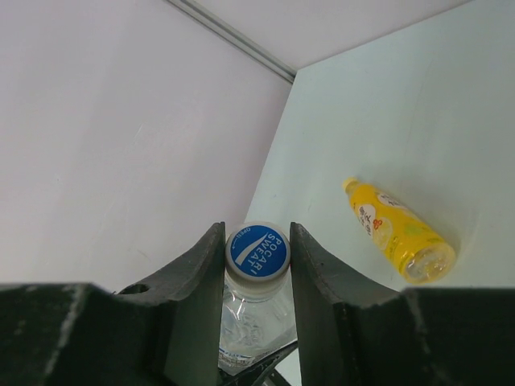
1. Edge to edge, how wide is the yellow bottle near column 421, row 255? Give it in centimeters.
Maybe 6.4 centimeters.
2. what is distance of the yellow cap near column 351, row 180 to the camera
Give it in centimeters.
Depth: 55.2 centimeters.
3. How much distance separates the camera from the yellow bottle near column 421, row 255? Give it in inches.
The camera is 14.6 inches from the yellow bottle near column 421, row 255.
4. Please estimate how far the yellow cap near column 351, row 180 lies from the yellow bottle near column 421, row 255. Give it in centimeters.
20.9 centimeters
